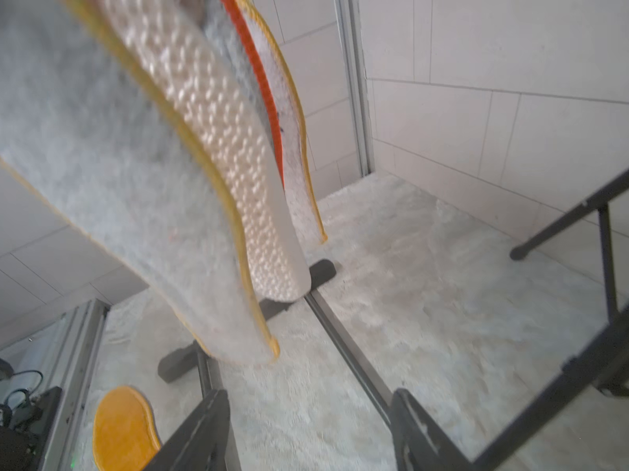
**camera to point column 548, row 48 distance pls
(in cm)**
30.0 centimeters

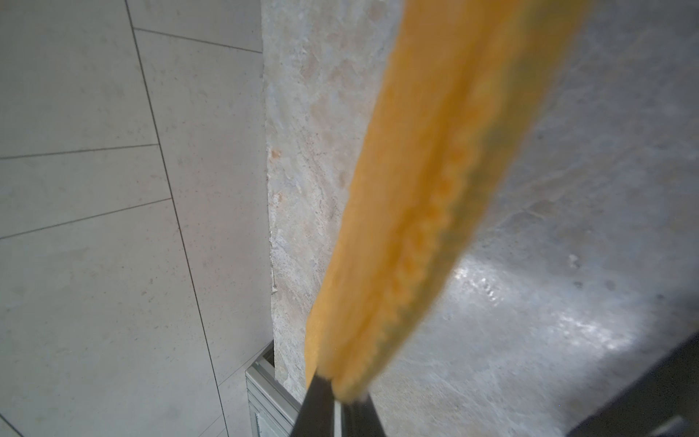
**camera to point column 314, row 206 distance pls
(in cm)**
15.6 centimeters

